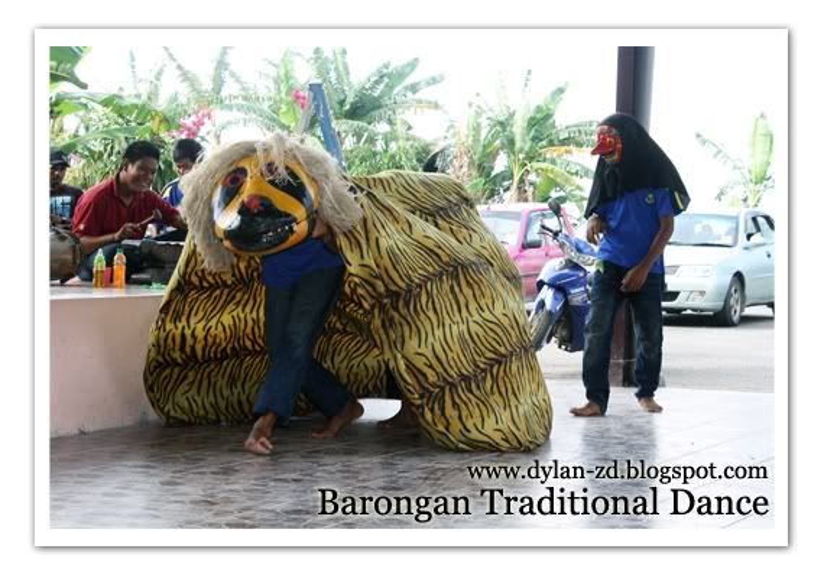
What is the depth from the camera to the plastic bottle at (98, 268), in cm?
804.7
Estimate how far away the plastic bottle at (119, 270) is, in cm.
805.5
